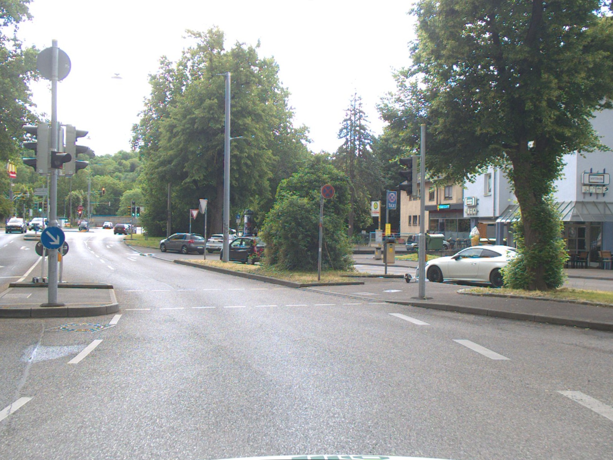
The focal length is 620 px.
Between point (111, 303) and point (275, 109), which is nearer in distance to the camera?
point (111, 303)

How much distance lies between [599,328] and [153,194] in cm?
6516

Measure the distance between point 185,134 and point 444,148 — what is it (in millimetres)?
37317

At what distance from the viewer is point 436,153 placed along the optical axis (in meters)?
16.9

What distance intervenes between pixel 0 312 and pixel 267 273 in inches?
478

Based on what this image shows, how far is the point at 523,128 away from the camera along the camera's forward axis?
1585 cm

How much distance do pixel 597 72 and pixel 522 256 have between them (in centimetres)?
480

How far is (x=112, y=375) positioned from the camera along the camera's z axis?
21.9ft

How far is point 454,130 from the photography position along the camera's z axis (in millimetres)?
15473

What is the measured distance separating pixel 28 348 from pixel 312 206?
1499 cm

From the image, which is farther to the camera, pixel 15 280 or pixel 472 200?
pixel 472 200

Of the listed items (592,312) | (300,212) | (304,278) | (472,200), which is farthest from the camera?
(472,200)

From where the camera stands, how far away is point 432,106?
51.4 ft

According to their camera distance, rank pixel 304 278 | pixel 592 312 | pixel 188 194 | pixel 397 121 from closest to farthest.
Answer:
pixel 592 312
pixel 397 121
pixel 304 278
pixel 188 194

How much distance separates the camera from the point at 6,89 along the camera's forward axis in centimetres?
3172

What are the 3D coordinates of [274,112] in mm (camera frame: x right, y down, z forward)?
(-3342, -11854, 65734)

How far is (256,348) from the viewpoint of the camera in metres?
8.36

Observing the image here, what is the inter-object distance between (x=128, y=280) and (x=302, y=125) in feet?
179

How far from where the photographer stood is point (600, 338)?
9741 mm

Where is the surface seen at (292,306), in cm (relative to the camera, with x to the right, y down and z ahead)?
(-30, 156, 1319)

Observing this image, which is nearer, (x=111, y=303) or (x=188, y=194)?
(x=111, y=303)

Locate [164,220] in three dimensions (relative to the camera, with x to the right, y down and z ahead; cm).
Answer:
(-1721, -110, 7476)

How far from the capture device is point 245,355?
25.6 feet
